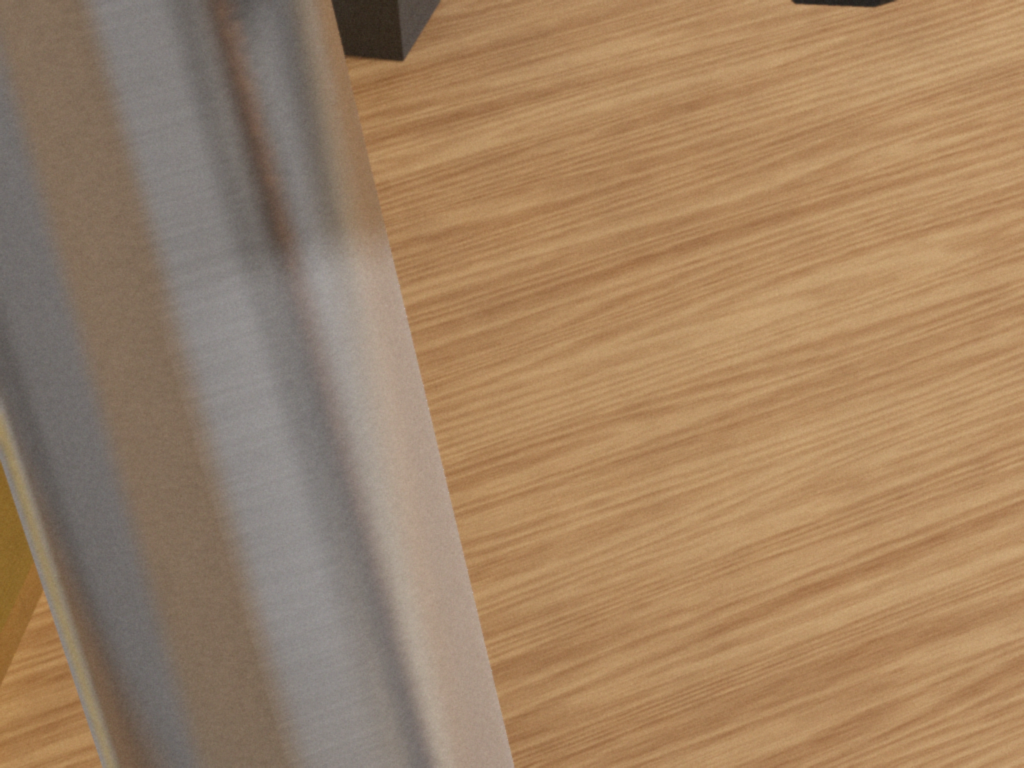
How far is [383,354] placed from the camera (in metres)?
0.281

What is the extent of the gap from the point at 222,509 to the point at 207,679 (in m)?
0.028

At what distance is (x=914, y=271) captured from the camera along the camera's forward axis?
0.737 m

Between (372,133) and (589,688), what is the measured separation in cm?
32.1

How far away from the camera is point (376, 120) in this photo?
834mm

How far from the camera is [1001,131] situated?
2.640 ft

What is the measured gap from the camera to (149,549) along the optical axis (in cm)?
27.2

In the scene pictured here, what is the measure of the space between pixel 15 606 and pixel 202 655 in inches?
13.85

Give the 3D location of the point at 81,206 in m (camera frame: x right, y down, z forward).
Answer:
(-0.056, -0.023, 0.253)

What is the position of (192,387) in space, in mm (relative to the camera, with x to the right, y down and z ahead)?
(-43, 0, 262)

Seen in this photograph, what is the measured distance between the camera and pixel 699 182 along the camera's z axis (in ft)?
2.584

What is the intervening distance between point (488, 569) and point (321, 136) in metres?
0.376

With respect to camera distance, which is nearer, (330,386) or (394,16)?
(330,386)

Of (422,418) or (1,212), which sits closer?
(1,212)

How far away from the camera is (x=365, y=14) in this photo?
858 mm

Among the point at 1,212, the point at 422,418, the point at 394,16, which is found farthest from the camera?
the point at 394,16

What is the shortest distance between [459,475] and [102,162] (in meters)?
0.419

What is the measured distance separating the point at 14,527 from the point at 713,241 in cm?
29.1

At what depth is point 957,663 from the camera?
59.0 centimetres

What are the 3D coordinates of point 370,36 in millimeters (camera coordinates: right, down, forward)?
(-63, -156, 865)

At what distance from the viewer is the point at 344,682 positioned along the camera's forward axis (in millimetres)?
283

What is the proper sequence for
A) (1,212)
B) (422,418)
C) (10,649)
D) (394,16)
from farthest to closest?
(394,16) > (10,649) > (422,418) > (1,212)
